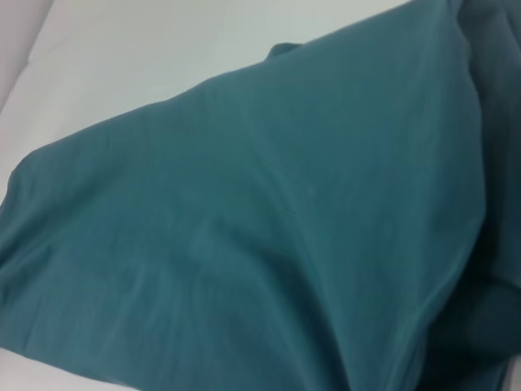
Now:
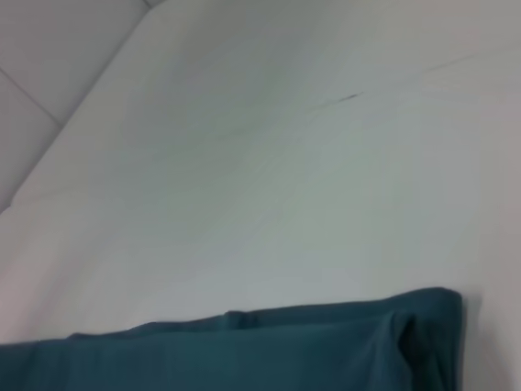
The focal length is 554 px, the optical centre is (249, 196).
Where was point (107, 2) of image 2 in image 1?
out of view
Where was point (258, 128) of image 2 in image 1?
out of view
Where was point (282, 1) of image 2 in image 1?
out of view
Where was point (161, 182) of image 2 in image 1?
out of view
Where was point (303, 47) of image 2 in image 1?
out of view
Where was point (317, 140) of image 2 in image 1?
out of view
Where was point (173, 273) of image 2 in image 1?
[197, 78]
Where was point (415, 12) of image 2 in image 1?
out of view
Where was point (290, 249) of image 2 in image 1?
[319, 17]
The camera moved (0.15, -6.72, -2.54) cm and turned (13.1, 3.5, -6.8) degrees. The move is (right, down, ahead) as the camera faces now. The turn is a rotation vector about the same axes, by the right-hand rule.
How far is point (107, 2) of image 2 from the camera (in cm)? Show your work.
In image 1: out of view, so can't triangulate
Depth: about 118.3 cm
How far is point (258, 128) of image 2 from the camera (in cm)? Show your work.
In image 1: out of view, so can't triangulate
Depth: about 58.8 cm
